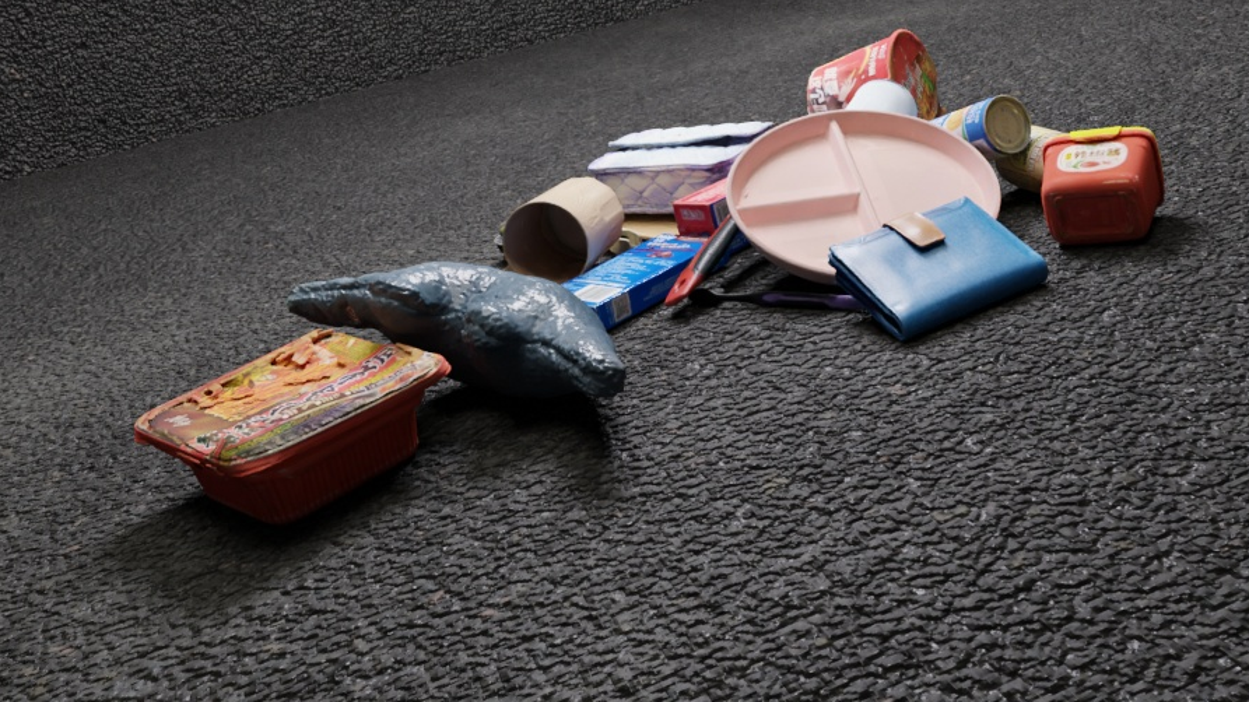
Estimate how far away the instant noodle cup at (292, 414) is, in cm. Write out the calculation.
Edges: (198, 482), (445, 360)
Real span: about 19.1 cm
Span in the image = sqrt((445 - 198)^2 + (482 - 360)^2) = 275 px
Focal length: about 1280 px
Depth = focal length * real span / span in the image = 1280 * 19.1 / 275 = 88.9 cm
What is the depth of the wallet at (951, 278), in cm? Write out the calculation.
Edges: (828, 258), (1048, 272)
Real span: about 16.4 cm
Span in the image = sqrt((1048 - 828)^2 + (272 - 258)^2) = 220 px
Depth = focal length * real span / span in the image = 1280 * 16.4 / 220 = 95.4 cm
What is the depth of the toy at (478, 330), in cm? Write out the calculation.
Edges: (288, 295), (626, 379)
Real span: about 25.6 cm
Span in the image = sqrt((626 - 288)^2 + (379 - 295)^2) = 348 px
Depth = focal length * real span / span in the image = 1280 * 25.6 / 348 = 94.2 cm
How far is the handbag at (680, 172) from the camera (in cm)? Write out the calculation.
Edges: (587, 169), (772, 122)
Real span: about 20.0 cm
Span in the image = sqrt((772 - 587)^2 + (169 - 122)^2) = 191 px
Depth = focal length * real span / span in the image = 1280 * 20.0 / 191 = 134.0 cm
